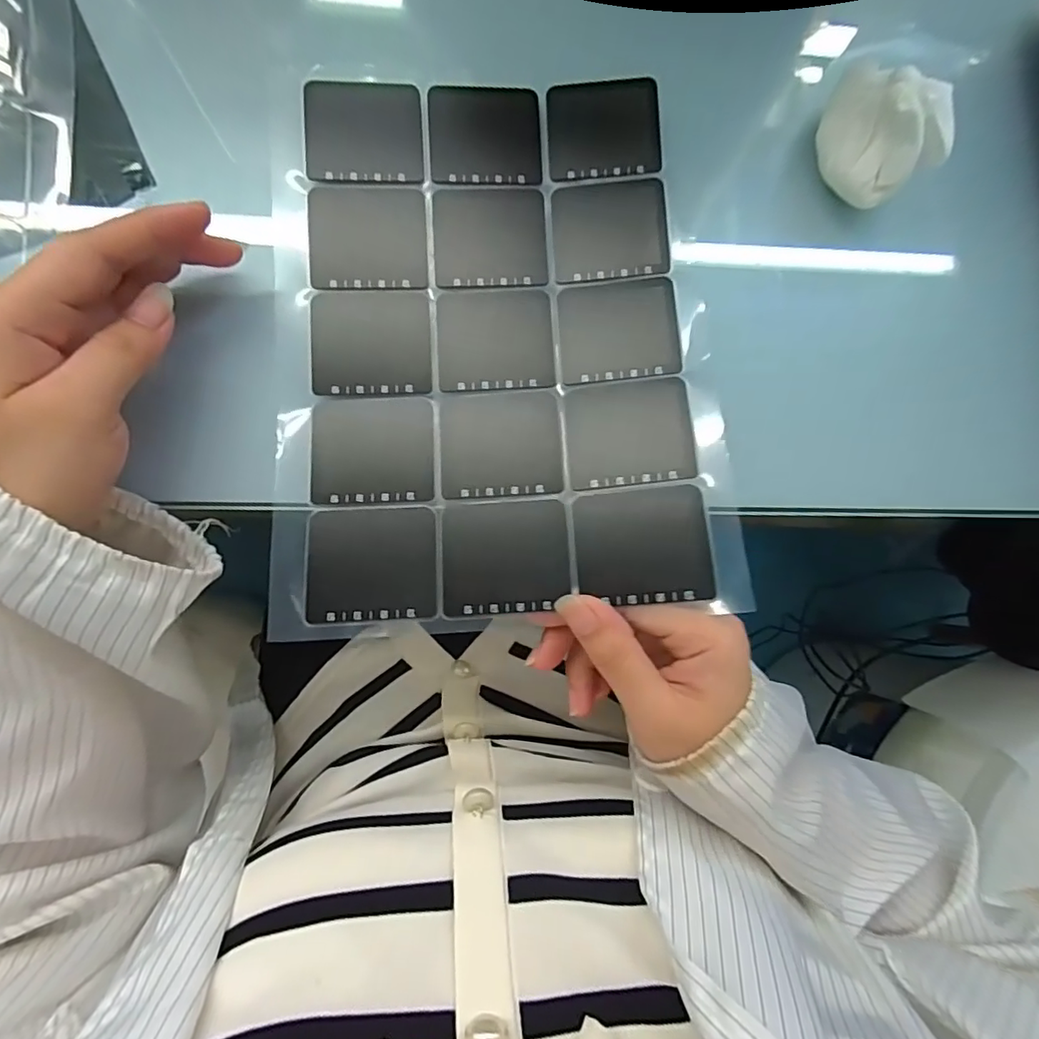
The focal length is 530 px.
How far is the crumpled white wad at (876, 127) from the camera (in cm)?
25.7
